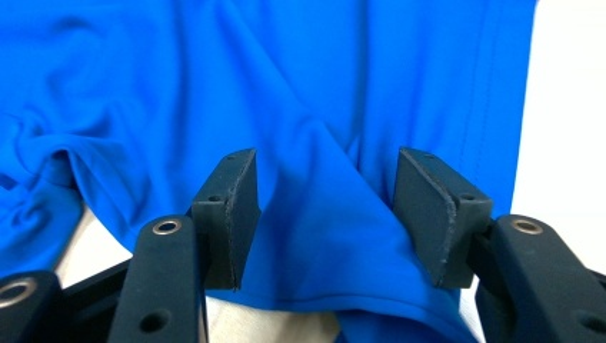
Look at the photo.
How far from the camera would you say pixel 310,259 is? Answer in cm.
Close to 11.8cm.
what's the gap in depth from pixel 280,313 to pixel 133,106
Answer in cm.
It's 5.5cm deeper.
How far is pixel 415,137 located from pixel 315,152? Answer in cm.
It's about 4.6cm.
Which sits further from the lens, pixel 439,260 or pixel 315,152?
The farther one is pixel 315,152.
